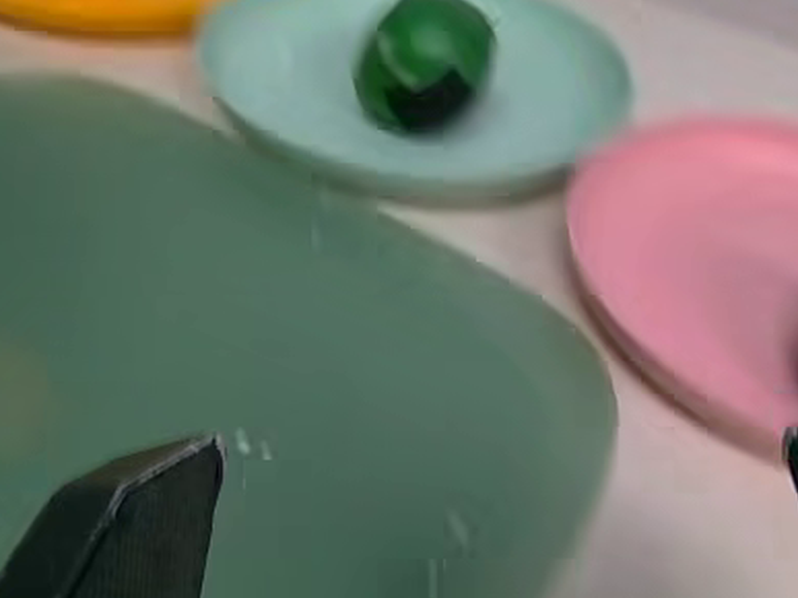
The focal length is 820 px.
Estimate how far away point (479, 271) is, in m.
0.293
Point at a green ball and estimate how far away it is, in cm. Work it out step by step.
Pixel: (427, 58)
Edge pixels: (371, 33), (479, 94)
Span in the image = √((479 − 371)² + (94 − 33)²) = 124 px
True span ≈ 5.0 cm
Distance = focal length × true span ÷ span in the image = 820 × 5.0 ÷ 124 = 33.1 cm
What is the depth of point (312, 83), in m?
0.363
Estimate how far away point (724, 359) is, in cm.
26.8
